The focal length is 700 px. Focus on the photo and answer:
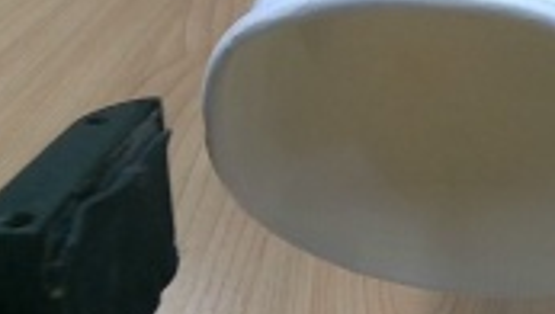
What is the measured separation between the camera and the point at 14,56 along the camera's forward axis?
356mm

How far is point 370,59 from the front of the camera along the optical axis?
8.2 cm

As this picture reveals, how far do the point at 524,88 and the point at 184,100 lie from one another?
261 mm

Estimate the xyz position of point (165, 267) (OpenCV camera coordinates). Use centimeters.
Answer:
(-1.5, 1.5, 10.0)

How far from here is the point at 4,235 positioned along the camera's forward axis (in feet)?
0.242

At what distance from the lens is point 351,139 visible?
89 mm

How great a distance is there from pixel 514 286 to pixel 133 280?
51mm

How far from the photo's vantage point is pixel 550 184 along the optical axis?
0.283 feet

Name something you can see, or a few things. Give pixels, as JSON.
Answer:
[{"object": "paper cup", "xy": [457, 91]}]

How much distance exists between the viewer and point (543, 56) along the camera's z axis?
2.99 inches

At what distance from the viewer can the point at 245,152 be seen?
93 millimetres

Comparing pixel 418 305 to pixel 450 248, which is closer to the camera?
pixel 450 248

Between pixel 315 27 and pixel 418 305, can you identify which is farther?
pixel 418 305

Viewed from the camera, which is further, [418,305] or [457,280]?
[418,305]

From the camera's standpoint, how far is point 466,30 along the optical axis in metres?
0.077

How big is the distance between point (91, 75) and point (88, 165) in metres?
0.270

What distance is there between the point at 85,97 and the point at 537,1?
28.6cm

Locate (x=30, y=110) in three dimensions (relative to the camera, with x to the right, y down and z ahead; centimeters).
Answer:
(-10.7, -2.0, 32.1)
